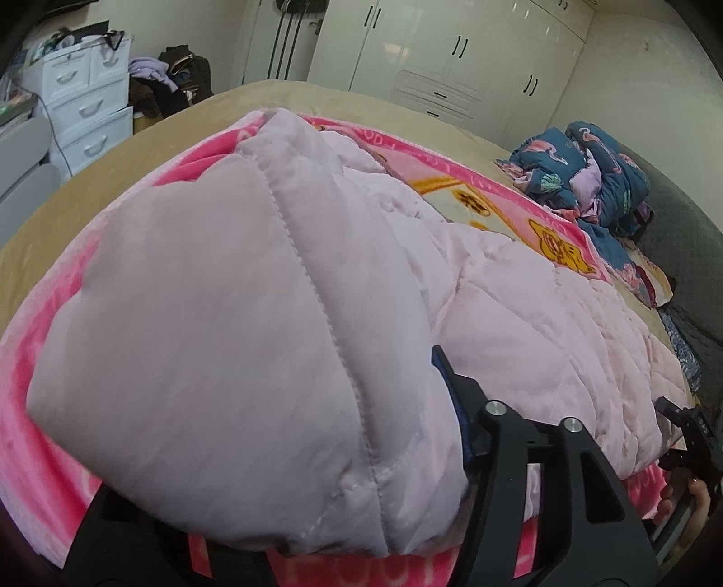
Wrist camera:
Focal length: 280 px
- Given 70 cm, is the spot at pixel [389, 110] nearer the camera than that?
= No
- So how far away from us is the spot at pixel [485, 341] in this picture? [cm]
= 13
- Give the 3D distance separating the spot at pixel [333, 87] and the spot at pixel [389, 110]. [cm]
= 134
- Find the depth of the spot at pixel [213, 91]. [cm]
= 207
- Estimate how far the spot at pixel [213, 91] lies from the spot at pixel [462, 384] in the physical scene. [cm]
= 328
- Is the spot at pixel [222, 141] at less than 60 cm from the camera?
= Yes
